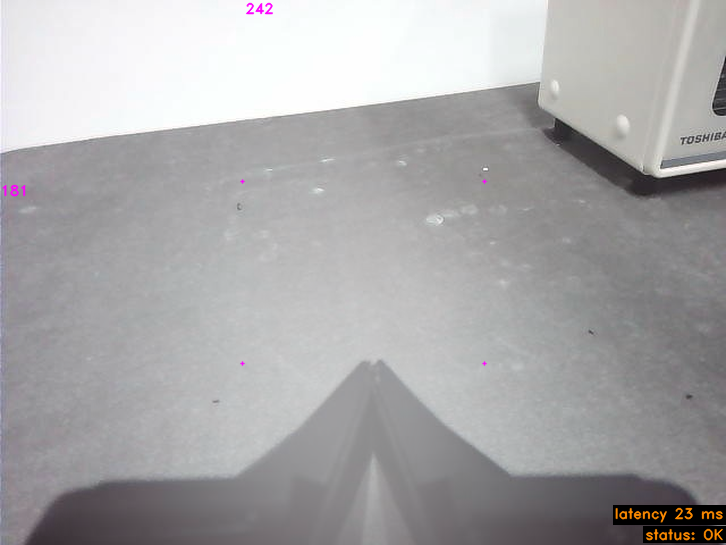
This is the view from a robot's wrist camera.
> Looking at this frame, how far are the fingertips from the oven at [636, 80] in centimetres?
The Euclidean distance from the gripper fingertips to the oven at [636, 80] is 38.6 cm.
